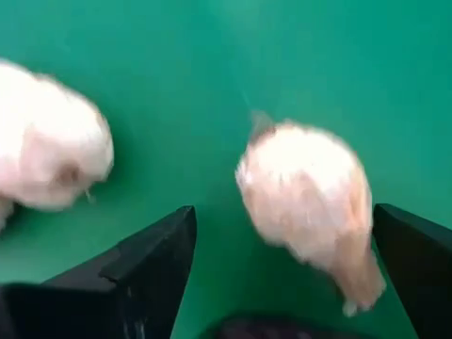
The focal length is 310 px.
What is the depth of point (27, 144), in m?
0.10
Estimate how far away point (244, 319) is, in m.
0.12
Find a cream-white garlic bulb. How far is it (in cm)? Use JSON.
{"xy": [32, 128], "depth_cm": 9.7}
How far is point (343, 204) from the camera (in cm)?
9.4
